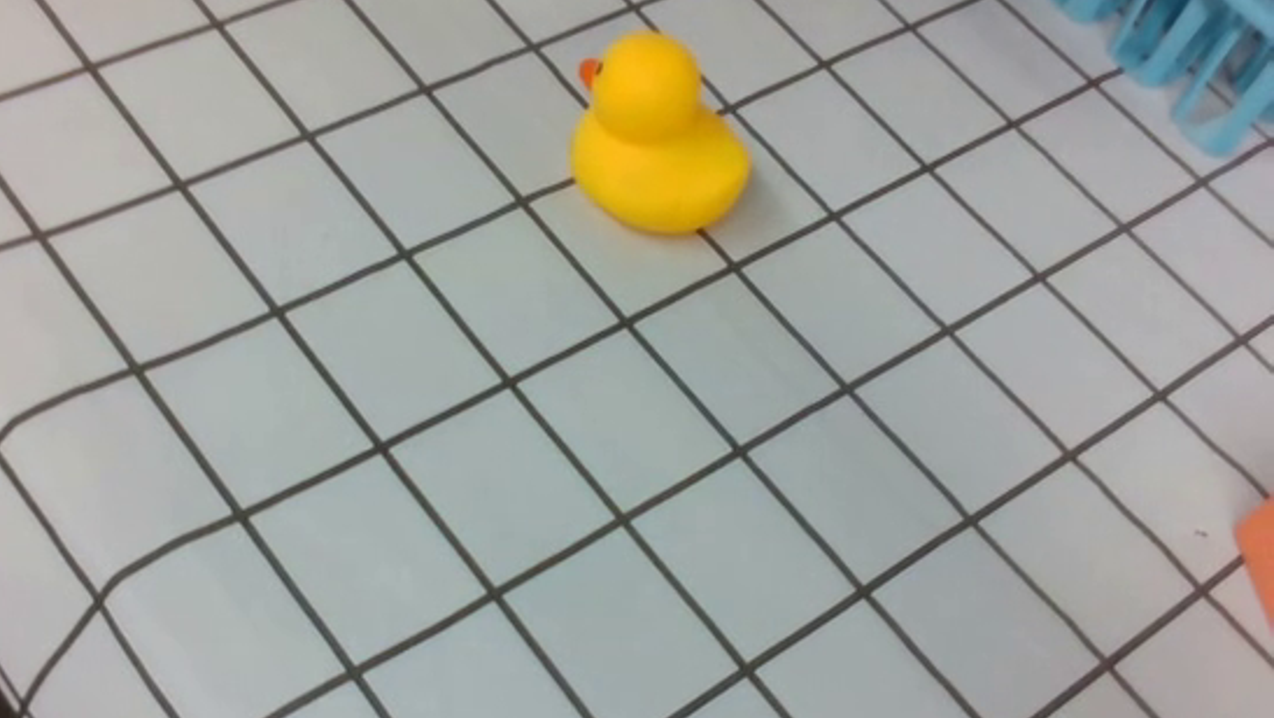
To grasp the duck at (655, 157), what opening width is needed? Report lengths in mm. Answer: The duck at (655, 157) measures 40 millimeters across.
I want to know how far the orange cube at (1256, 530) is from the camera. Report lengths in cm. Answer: The range from the camera to the orange cube at (1256, 530) is 36.7 centimeters.
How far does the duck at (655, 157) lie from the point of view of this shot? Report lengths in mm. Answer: In camera coordinates, the duck at (655, 157) has a depth of 379 millimeters.
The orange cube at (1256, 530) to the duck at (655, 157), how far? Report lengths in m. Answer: Measured in 3D, the distance from the orange cube at (1256, 530) to the duck at (655, 157) is 0.184 meters.
